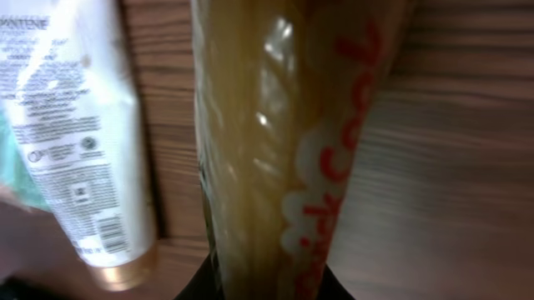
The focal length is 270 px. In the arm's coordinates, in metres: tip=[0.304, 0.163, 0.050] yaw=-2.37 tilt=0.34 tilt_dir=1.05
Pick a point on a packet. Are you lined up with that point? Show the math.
Packet: pixel (275, 142)
Going straight down, the gripper lands at: (301, 163)
Error right in the picture ~ 0.006 m (as if seen from straight overhead; perspective puts the point's pixel left of the landing spot)
Error up in the picture ~ 0.047 m
Picture right, in the arm's axes = (cos(yaw), sin(yaw)) = (cos(-2.37), sin(-2.37)) = (-0.717, -0.697)
Picture up, in the arm's axes = (-sin(yaw), cos(yaw)) = (0.697, -0.717)
Move = error right * picture right + error up * picture up = 0.006 * (-0.717, -0.697) + 0.047 * (0.697, -0.717) = (0.028, -0.038) m
Target = tip + move = (0.304, 0.163) + (0.028, -0.038) = (0.332, 0.125) m
Length of the move = sqrt(0.028**2 + (-0.038)**2) = 0.047 m
Lined up (within 0.02 m)? 0.047 >= 0.02, so no
